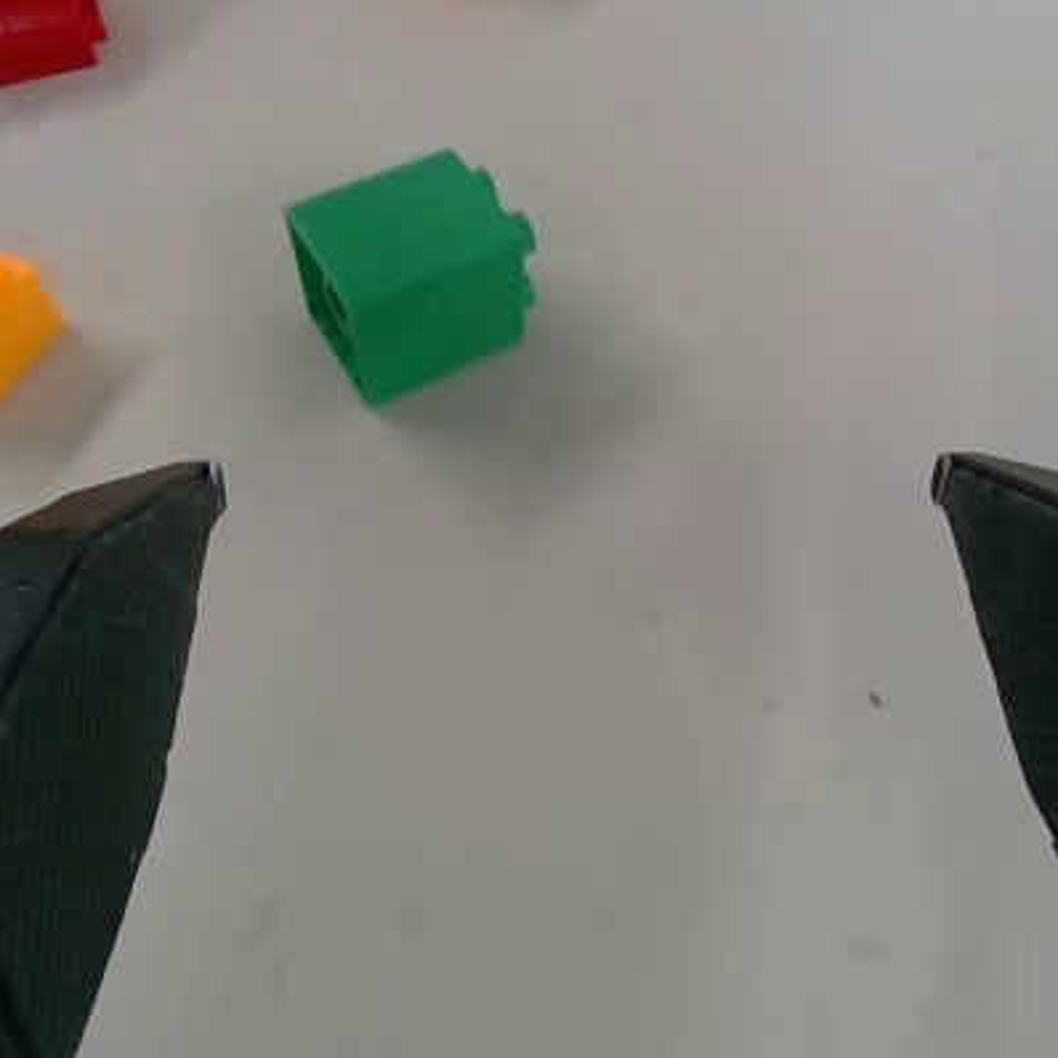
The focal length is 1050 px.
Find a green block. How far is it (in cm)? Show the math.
Position in the image: (410, 253)
Edges: (378, 176), (462, 365)
Apparent size = sqrt((462 - 378)**2 + (365 - 176)**2) = 207 px
Real size ~ 4.1 cm
Distance = focal length * real size / apparent size = 1050 * 4.1 / 207 = 20.8 cm
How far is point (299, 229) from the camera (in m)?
0.200
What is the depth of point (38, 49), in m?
0.268
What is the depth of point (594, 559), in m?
0.191
